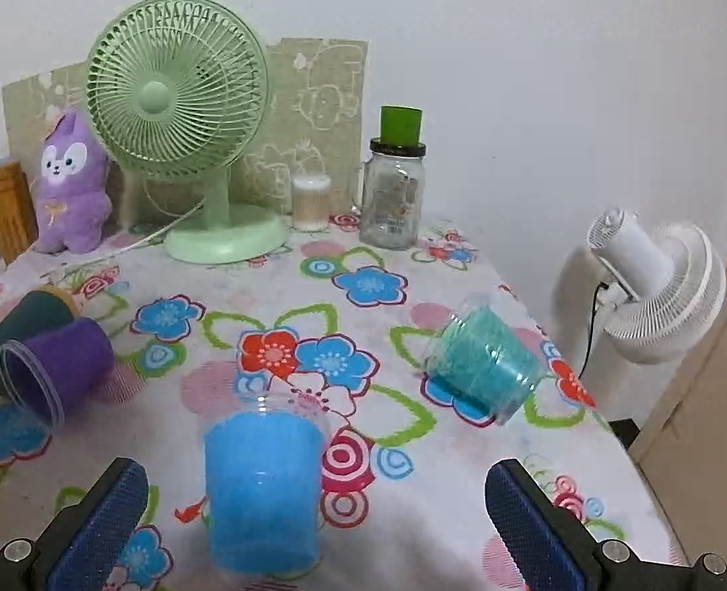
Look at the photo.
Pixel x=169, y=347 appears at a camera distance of 13.4 in.
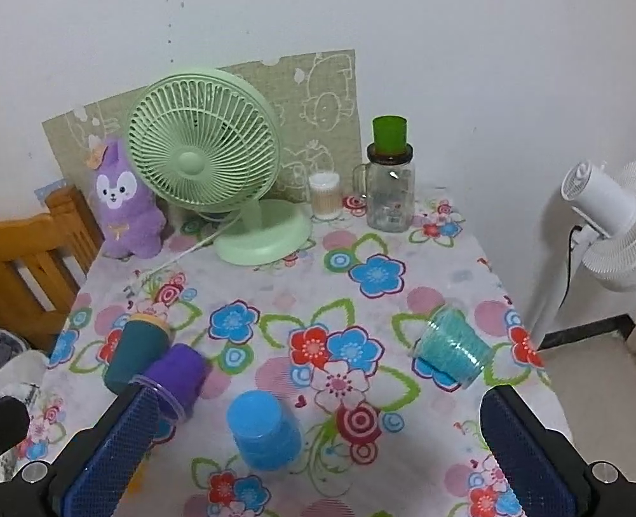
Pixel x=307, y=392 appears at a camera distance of 17.5 in.
